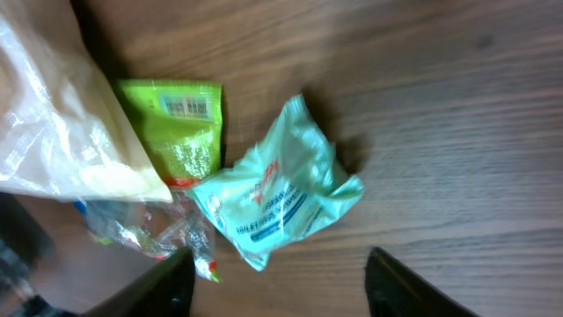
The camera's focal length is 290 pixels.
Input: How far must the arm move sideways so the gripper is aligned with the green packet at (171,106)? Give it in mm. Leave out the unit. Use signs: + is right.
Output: -74
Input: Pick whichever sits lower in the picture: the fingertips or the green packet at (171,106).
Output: the fingertips
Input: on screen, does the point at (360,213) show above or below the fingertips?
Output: above
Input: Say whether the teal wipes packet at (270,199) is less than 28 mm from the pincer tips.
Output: no
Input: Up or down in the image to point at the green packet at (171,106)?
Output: up
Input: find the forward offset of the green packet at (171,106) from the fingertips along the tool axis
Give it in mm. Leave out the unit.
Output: 118
